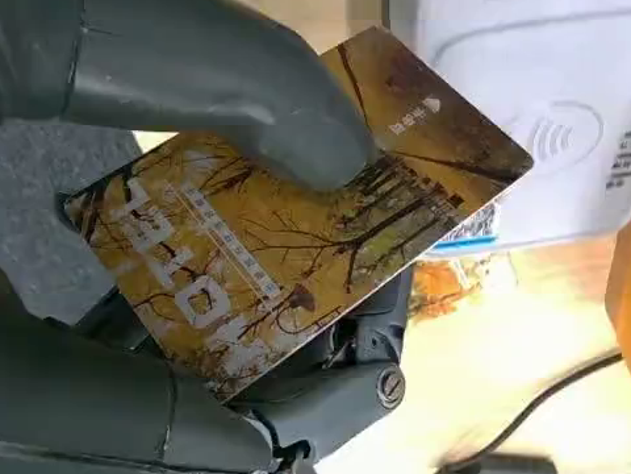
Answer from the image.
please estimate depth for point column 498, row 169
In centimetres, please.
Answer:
11.9 cm.
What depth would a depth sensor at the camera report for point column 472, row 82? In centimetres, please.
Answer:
15.2 cm.
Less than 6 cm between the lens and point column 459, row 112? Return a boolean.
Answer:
False
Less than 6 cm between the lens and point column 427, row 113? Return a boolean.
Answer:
False
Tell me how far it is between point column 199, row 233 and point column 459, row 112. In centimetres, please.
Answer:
6.3 cm.
